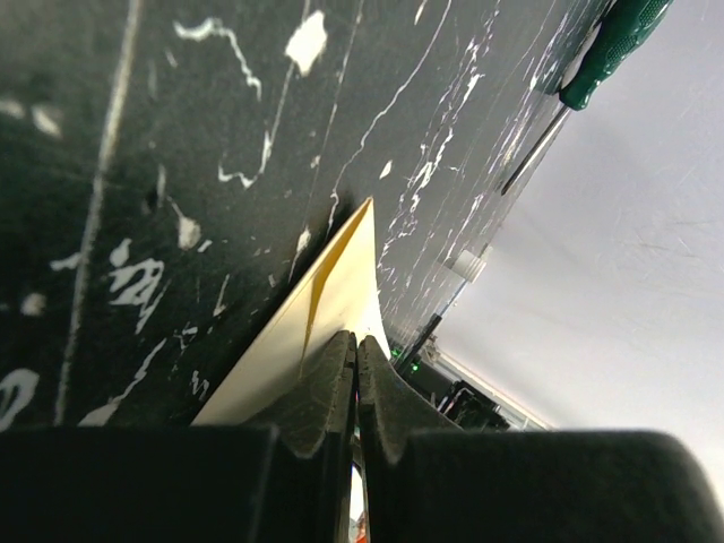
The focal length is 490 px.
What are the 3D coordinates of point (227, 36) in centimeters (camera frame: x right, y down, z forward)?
(-1.1, -1.9, 4.0)

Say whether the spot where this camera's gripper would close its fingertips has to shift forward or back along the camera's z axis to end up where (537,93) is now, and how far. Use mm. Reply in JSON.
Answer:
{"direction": "forward", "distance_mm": 79}

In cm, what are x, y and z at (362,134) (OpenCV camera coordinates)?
(0.0, -2.1, 7.7)

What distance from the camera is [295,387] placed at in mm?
94

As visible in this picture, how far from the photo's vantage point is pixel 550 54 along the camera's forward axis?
188mm

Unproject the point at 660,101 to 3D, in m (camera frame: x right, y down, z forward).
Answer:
(0.354, -0.202, 0.576)

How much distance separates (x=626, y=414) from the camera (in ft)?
2.74

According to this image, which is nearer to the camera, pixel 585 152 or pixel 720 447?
pixel 585 152

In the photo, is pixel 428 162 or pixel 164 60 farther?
pixel 428 162

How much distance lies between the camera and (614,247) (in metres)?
0.69

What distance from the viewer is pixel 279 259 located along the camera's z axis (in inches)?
3.03

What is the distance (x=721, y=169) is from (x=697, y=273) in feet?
0.48

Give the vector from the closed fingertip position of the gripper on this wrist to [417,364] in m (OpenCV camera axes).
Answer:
(0.074, 0.101, 0.481)

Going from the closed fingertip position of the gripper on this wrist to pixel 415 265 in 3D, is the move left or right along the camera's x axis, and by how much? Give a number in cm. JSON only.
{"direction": "right", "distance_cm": 2.5}

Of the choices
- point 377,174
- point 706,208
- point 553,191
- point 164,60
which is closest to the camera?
point 164,60

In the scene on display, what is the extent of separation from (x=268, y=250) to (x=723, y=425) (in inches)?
36.26

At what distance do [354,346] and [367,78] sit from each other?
7.3cm

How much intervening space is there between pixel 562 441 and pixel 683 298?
2.568 ft

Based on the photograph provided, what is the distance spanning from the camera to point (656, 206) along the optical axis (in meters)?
0.64

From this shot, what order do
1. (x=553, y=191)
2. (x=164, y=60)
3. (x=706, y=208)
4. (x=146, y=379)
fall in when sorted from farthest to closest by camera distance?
(x=553, y=191) → (x=706, y=208) → (x=146, y=379) → (x=164, y=60)

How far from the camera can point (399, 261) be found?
168mm

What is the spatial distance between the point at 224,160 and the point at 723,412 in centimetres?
91.9

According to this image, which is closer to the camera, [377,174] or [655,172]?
[377,174]

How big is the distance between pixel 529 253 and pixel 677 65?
0.32 m

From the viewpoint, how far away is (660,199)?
63.2 cm

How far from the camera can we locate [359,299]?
12.8 centimetres

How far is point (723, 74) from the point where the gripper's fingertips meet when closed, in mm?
602
